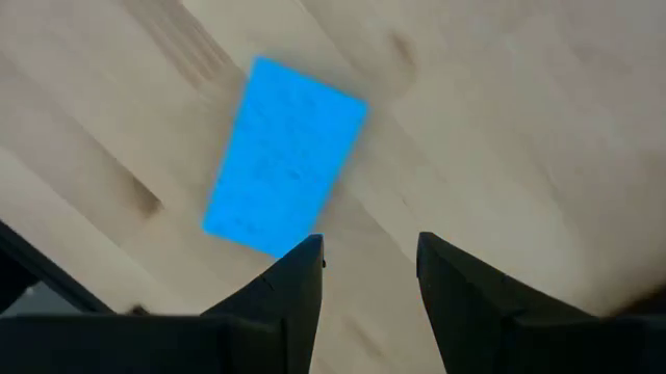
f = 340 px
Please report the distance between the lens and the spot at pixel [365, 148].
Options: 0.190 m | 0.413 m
0.190 m
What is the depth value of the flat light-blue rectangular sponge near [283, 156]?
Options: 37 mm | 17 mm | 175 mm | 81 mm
175 mm
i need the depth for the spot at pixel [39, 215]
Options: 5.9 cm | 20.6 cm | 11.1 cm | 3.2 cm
20.6 cm
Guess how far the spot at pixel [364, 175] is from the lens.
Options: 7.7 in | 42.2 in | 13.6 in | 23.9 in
7.7 in
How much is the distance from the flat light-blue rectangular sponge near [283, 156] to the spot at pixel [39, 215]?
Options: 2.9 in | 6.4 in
6.4 in
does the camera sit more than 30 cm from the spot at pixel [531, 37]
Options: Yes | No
No
